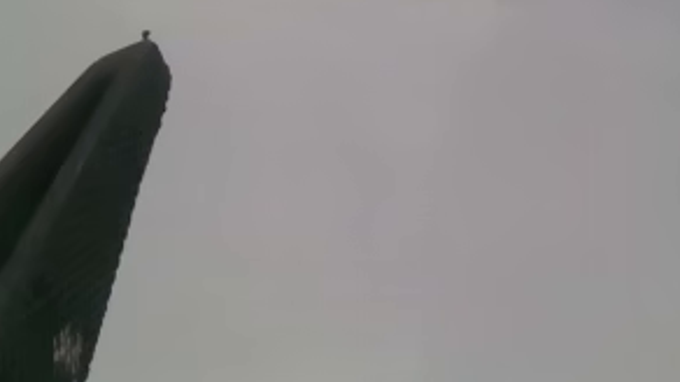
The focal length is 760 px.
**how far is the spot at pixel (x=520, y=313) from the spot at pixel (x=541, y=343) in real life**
0.6 in

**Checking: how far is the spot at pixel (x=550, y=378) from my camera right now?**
11.0 in

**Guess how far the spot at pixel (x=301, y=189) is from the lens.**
13.4 in

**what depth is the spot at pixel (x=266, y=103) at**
15.0 in

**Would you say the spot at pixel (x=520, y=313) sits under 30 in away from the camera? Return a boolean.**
True

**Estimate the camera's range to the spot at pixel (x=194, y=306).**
11.9 in

